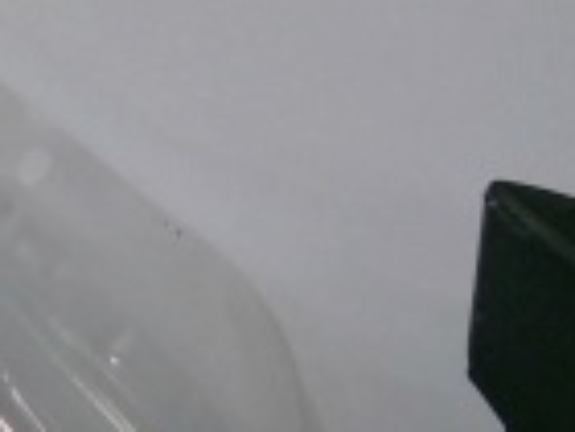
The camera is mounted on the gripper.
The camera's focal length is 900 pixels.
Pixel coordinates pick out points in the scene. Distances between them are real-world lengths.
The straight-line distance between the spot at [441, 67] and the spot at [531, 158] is 0.03 m.
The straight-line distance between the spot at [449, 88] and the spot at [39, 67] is 0.10 m.
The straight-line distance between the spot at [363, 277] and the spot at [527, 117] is 0.06 m.
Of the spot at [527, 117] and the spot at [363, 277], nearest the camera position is the spot at [363, 277].
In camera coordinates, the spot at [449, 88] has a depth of 0.21 m.
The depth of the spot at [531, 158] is 0.19 m.
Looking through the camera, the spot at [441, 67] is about 0.21 m away.
